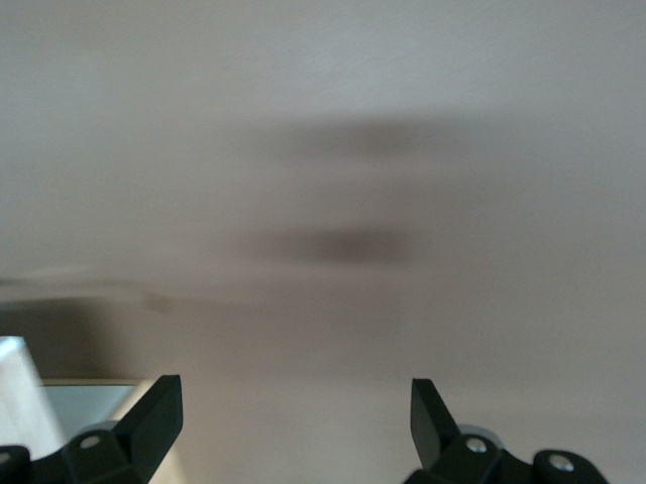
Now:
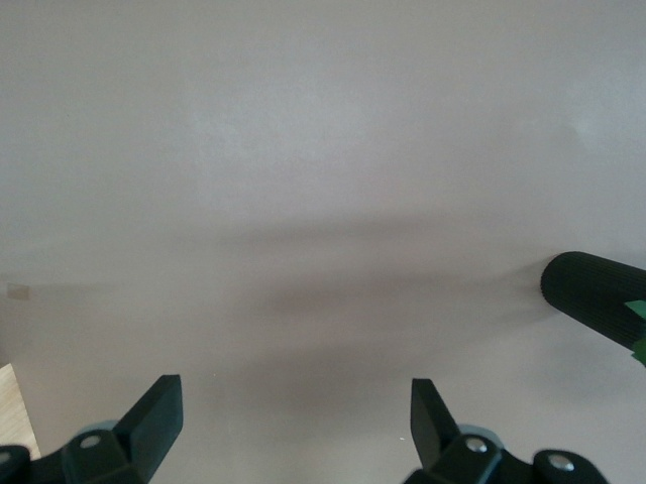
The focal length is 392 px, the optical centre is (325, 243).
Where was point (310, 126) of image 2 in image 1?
[621, 94]
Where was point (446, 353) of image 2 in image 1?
out of view
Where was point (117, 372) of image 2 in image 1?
[269, 408]
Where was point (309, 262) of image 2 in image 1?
[559, 307]
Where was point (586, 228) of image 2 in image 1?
out of view
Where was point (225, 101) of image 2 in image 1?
[479, 45]
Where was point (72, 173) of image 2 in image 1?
[228, 154]
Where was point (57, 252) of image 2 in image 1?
[203, 260]
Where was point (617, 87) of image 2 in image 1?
out of view
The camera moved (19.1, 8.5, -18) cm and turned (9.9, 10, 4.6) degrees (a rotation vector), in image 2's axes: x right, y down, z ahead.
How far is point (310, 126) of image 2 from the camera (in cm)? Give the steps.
Match in image 1: (621, 94)
Lens distortion: small
Corrected for the turn = (621, 94) rotated by (-9.9, -10, -4.6) degrees = (506, 161)
Disparity in x = 506 - 310 = 196 px
Pixels from centre = 506 - 325 = 181 px
Depth = (focal length · move right - pixels from centre · move ahead) / disparity = (392 · 19.1 - 181 · (-18)) / 196 = (7487.2 - (-3258)) / 196 = 10745.2 / 196 = 54.8 cm
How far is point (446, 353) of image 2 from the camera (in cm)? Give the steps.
Match in image 1: out of view, so can't triangulate
Estimated depth ≈ 61.4 cm
